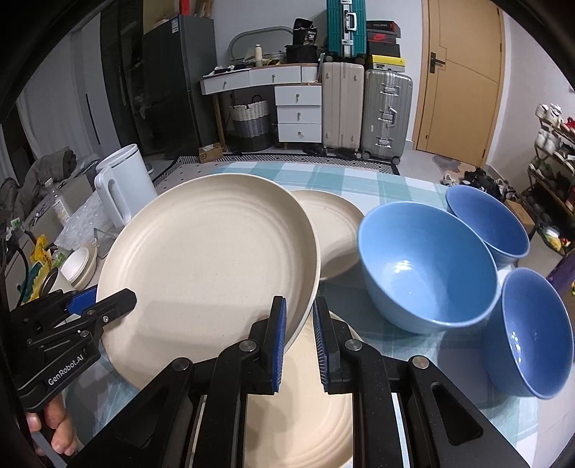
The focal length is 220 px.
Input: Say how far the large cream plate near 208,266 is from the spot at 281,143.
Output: 2.10 m
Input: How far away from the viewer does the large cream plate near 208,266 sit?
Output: 0.16 m
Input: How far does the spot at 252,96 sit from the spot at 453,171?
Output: 2.17 m
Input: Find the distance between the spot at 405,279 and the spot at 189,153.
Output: 2.43 m
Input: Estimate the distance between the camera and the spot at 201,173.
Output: 1.77 m
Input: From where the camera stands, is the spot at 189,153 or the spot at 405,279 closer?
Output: the spot at 405,279
